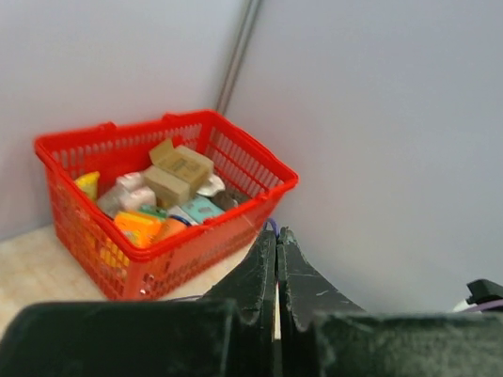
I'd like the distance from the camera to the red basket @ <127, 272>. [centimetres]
59.1 centimetres
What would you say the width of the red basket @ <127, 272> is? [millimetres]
360 millimetres
